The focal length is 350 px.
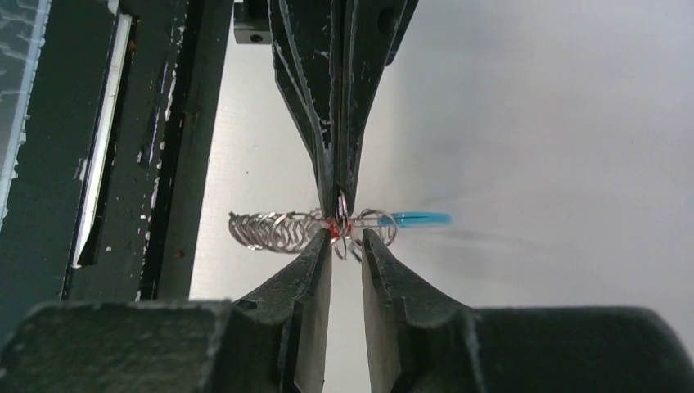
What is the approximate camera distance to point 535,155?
343 mm

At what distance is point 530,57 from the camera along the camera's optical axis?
1.167ft

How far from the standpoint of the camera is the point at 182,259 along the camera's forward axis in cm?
32.0

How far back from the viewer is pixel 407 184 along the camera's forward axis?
330 millimetres

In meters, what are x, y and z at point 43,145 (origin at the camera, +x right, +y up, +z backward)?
(-0.269, 0.045, -0.305)

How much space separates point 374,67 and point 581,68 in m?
0.336

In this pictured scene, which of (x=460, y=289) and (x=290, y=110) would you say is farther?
(x=460, y=289)

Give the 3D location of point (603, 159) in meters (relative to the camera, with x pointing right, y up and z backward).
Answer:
(0.253, 0.038, -0.348)

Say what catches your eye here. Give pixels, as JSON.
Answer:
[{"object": "keyring", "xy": [270, 229]}]

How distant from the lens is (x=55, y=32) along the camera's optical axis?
12.49 inches

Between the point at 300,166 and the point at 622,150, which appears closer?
the point at 300,166

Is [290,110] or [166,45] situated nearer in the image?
[290,110]

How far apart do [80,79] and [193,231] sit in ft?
0.559

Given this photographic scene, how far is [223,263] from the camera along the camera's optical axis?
1.015ft

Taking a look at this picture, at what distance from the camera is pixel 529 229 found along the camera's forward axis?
0.334m

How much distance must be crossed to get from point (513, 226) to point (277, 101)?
25.2cm

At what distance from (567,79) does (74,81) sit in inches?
18.60

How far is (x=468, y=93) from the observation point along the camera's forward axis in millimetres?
346
